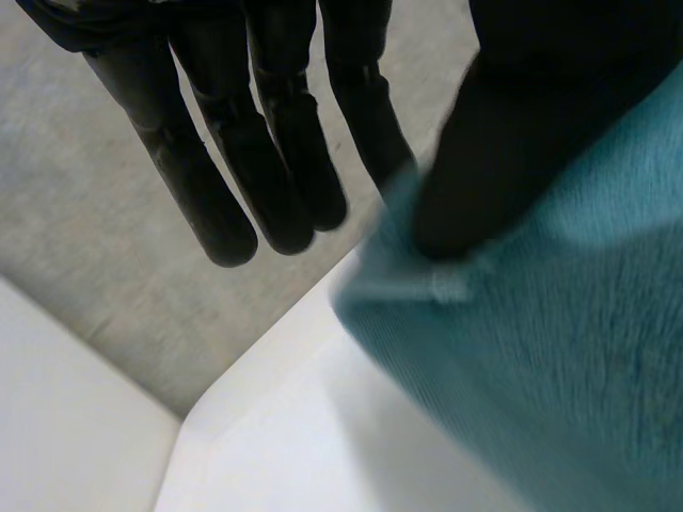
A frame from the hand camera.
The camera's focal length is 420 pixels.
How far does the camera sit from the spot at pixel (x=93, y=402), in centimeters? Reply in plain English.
Looking through the camera, the spot at pixel (x=93, y=402) is about 39.3 cm away.
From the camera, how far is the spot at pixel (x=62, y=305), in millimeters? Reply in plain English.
Measured from the camera, the spot at pixel (x=62, y=305) is 456 mm away.
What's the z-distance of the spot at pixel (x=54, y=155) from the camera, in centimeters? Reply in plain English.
From where the picture was taken, the spot at pixel (x=54, y=155) is about 43.2 cm away.
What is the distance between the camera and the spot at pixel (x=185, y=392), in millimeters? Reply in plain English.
In camera coordinates, the spot at pixel (x=185, y=392) has a depth of 495 mm.
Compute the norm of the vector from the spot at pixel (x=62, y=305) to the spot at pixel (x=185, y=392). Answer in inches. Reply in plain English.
The estimated distance from the spot at pixel (x=185, y=392) to the spot at pixel (x=62, y=305) is 6.5 in.
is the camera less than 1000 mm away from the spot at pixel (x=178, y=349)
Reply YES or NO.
YES.
